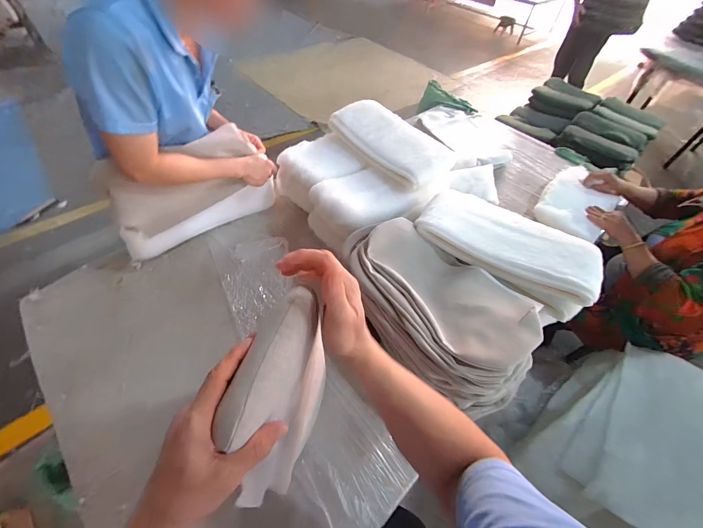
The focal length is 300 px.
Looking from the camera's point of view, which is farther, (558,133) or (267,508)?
(558,133)

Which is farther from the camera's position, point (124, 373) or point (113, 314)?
point (113, 314)

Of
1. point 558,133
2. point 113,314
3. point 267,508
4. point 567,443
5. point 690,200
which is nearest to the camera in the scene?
point 267,508

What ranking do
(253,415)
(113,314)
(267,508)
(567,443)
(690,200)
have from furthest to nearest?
1. (690,200)
2. (567,443)
3. (113,314)
4. (267,508)
5. (253,415)

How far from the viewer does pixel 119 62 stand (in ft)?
1.783

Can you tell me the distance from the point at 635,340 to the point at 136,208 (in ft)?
5.361

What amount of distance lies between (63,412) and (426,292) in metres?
0.850

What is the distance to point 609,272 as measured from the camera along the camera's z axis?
3.869ft

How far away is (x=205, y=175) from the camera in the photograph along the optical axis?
829 mm

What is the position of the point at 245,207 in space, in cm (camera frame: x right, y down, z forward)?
(-36.7, -19.4, 103.2)

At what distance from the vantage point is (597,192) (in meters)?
1.194

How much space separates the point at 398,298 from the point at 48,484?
3.108ft

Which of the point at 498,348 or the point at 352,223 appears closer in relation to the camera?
the point at 498,348

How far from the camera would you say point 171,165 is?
751mm

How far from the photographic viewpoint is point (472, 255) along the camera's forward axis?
32.13 inches

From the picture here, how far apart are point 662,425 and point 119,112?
156.3cm

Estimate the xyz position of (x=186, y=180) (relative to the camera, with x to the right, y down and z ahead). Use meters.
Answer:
(-0.445, -0.226, 0.806)

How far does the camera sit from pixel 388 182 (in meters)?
0.978

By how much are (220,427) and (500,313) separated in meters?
0.595

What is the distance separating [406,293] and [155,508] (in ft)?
1.725

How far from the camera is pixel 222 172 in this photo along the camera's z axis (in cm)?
85.1

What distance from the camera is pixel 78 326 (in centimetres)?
76.2

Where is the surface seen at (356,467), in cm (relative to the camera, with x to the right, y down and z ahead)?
(1.1, 42.5, 62.4)
